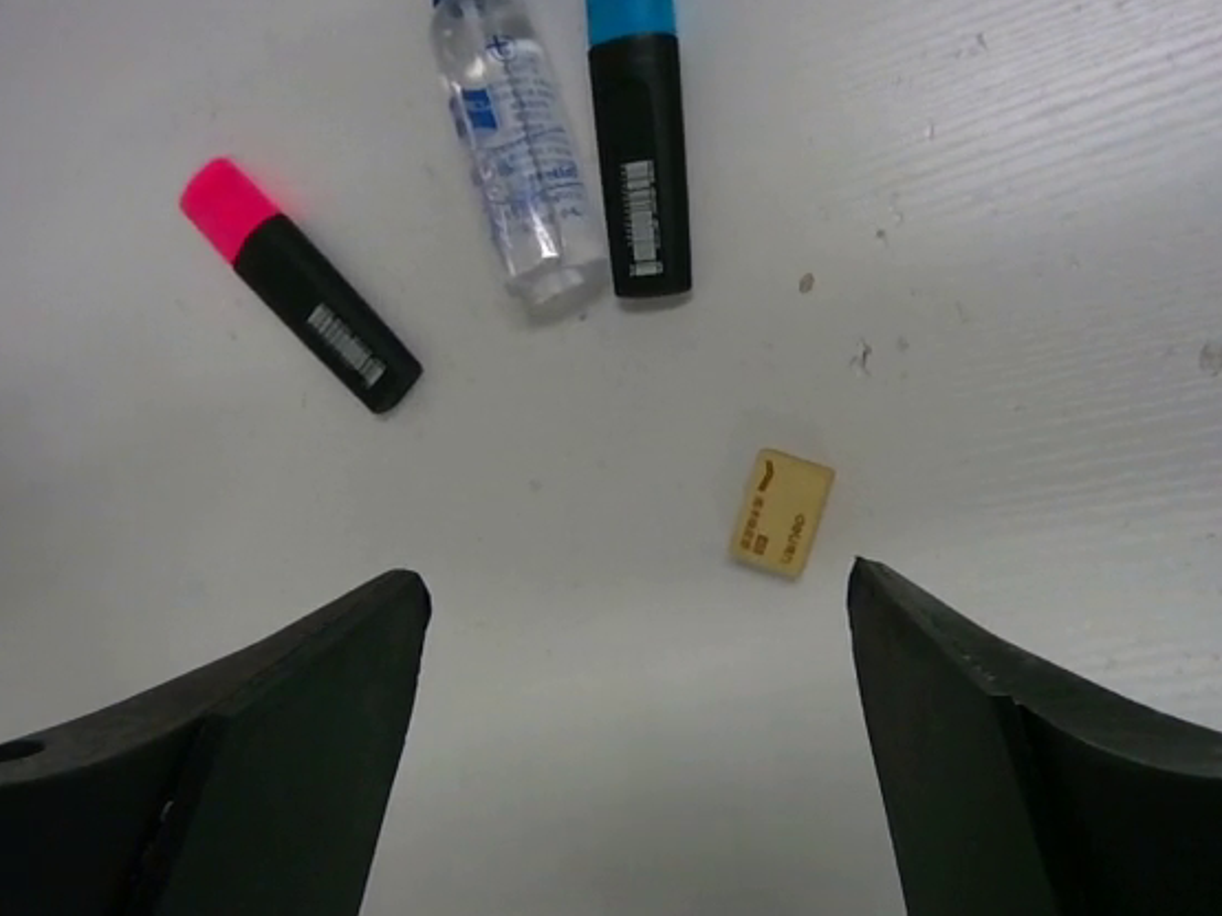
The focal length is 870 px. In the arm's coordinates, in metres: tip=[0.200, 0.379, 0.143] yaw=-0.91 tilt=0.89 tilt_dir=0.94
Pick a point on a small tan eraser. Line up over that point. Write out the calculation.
Small tan eraser: pixel (787, 489)
Where the gripper would land: (771, 529)
Offset right in the image ≈ 0.004 m
Offset up in the image ≈ 0.011 m
Image right, in the arm's axes = (cos(yaw), sin(yaw)) = (cos(-0.91), sin(-0.91)) = (0.614, -0.790)
Image up, in the arm's axes = (-sin(yaw), cos(yaw)) = (0.790, 0.614)
Move = offset right × image right + offset up × image up = 0.004 × (0.614, -0.790) + 0.011 × (0.790, 0.614) = (0.011, 0.004) m
Target = tip + move = (0.200, 0.379) + (0.011, 0.004) = (0.211, 0.383) m
Length of the move = √(0.011² + 0.004²) = 0.012 m
Lined up already (within 0.02 m)? 0.012 < 0.02, so yes
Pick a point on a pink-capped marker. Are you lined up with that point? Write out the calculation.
Pink-capped marker: pixel (258, 241)
Where the gripper would land: (771, 529)
Offset right in the image ≈ -0.171 m
Offset up in the image ≈ 0.095 m
Image right, in the arm's axes = (cos(yaw), sin(yaw)) = (cos(-0.91), sin(-0.91)) = (0.614, -0.790)
Image up, in the arm's axes = (-sin(yaw), cos(yaw)) = (0.790, 0.614)
Move = offset right × image right + offset up × image up = -0.171 × (0.614, -0.790) + 0.095 × (0.790, 0.614) = (-0.030, 0.193) m
Target = tip + move = (0.200, 0.379) + (-0.030, 0.193) = (0.170, 0.572) m
Length of the move = √((-0.030)² + 0.193²) = 0.195 m
Lined up (within 0.02 m)? 0.195 ≥ 0.02, so no
